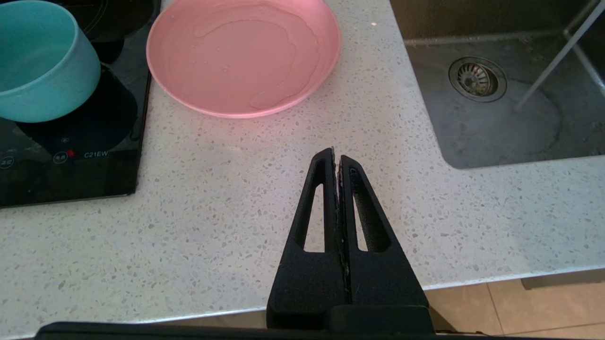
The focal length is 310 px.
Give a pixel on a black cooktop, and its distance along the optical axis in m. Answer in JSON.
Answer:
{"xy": [71, 156], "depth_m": 0.291}

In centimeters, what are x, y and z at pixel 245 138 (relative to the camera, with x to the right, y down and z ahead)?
(-5.9, -3.5, 31.0)

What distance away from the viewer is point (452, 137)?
1.873 feet

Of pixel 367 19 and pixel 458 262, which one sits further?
pixel 367 19

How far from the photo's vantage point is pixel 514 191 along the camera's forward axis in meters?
0.29

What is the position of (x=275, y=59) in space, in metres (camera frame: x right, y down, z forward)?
(-0.033, -0.130, 0.349)

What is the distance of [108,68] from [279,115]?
0.666 ft

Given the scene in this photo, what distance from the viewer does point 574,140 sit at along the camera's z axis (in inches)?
22.43

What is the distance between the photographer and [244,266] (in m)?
0.26

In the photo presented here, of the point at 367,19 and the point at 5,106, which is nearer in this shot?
the point at 5,106

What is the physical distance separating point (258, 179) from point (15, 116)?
22.7 centimetres

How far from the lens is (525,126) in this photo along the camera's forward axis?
1.913 ft

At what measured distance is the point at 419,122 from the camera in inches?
12.65

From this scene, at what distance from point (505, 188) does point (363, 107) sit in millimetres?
158

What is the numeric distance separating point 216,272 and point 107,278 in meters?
0.09

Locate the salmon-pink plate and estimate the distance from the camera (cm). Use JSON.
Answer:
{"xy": [243, 54], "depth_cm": 35.2}

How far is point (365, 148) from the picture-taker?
30.7 cm

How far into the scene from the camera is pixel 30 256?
25.5 cm

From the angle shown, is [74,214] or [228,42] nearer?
[74,214]
